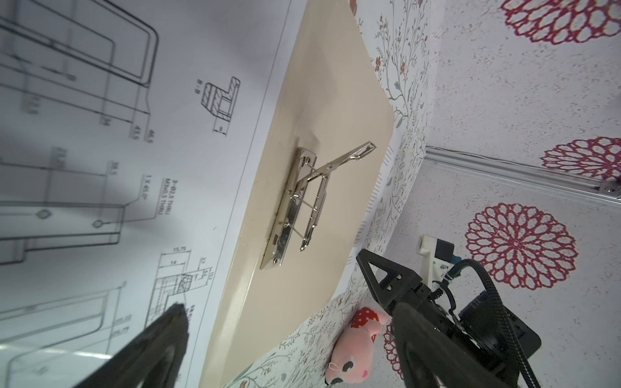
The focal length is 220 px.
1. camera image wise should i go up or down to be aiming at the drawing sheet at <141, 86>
up
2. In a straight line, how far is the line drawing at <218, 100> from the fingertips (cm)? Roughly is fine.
10
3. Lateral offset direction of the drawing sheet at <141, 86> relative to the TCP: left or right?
left
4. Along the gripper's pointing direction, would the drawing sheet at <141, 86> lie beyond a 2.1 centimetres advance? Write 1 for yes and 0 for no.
1
